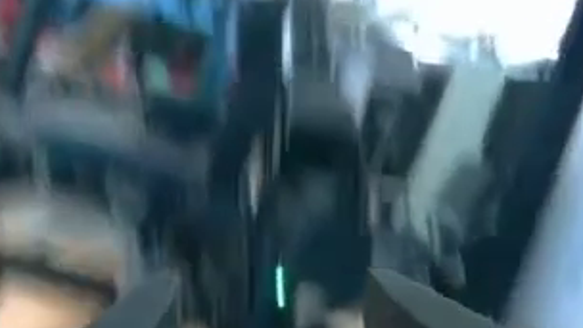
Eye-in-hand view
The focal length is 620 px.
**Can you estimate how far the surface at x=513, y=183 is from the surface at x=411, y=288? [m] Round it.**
0.70 m

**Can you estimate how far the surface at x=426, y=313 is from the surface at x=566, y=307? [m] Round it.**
4.02 m

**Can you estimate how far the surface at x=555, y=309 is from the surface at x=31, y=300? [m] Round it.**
3.63 m

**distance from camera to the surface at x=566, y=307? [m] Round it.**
3.71 m

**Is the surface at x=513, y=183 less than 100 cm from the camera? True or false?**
True

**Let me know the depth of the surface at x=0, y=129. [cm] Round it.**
47 cm

